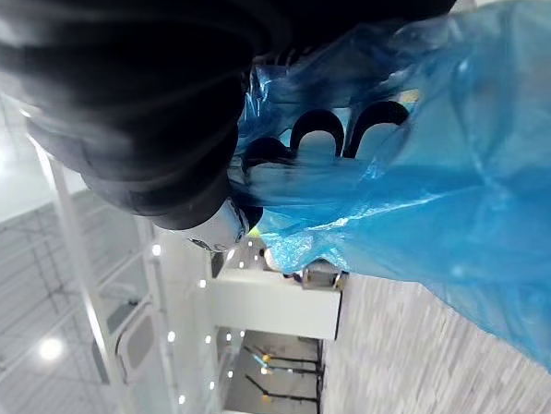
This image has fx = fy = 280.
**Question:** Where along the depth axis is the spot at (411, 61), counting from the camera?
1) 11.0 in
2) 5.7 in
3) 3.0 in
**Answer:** 3) 3.0 in

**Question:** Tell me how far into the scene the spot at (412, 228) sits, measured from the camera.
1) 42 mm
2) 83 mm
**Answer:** 2) 83 mm

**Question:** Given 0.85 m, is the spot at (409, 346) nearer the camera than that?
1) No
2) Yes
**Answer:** 1) No

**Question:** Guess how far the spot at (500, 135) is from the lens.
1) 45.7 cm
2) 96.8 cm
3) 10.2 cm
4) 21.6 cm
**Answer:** 3) 10.2 cm

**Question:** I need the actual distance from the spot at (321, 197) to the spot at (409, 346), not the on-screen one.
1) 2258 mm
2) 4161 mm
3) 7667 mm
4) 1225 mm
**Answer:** 1) 2258 mm

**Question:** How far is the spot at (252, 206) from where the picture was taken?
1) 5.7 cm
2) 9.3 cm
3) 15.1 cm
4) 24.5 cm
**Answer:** 2) 9.3 cm

